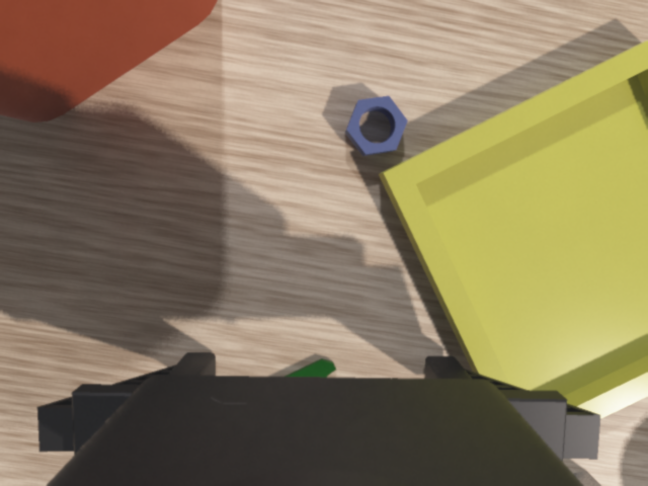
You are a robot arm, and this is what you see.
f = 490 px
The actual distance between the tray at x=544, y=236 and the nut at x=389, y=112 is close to 0.064 m.
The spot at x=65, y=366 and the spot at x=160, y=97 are 0.092 m apart.
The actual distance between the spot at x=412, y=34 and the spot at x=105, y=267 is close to 0.122 m.
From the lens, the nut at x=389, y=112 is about 0.148 m away.
